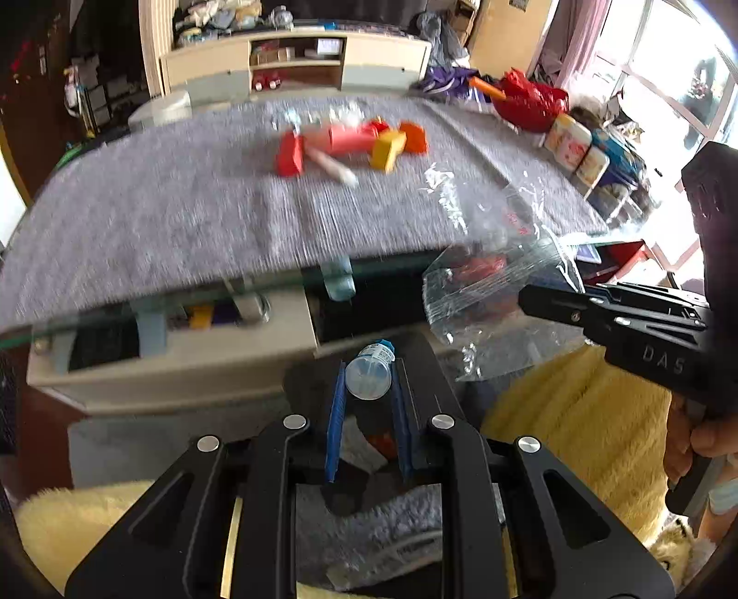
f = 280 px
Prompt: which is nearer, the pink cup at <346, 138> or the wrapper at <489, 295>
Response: the wrapper

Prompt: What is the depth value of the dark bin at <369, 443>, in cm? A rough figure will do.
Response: 46 cm

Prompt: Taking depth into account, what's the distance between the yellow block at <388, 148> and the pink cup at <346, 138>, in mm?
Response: 51 mm

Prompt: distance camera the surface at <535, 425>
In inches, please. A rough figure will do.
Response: 11 in

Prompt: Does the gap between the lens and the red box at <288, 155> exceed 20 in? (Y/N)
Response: N

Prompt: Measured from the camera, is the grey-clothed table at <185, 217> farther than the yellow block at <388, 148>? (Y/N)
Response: N

